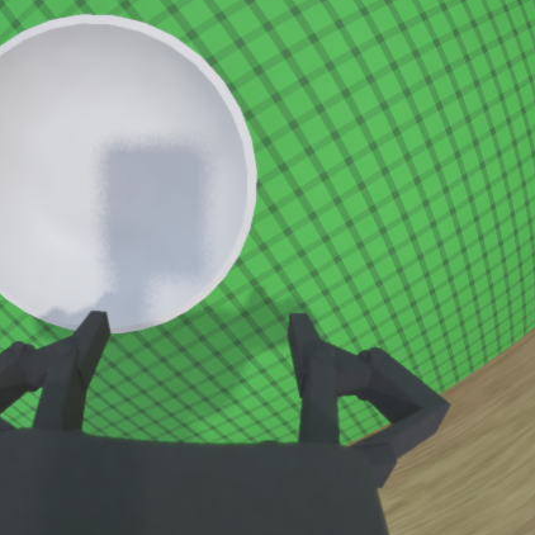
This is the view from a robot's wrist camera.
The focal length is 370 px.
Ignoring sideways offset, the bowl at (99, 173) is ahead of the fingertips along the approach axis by 5 centimeters.
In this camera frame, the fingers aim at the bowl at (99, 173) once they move up.
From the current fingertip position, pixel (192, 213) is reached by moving 0 centimeters to the left, 2 centimeters up and 5 centimeters forward.
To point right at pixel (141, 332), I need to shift 3 centimeters to the left and 5 centimeters down.
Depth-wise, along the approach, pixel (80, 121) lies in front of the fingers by 5 centimeters.
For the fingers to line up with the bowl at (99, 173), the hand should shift 4 centimeters to the left.
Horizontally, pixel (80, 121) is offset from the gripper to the left.
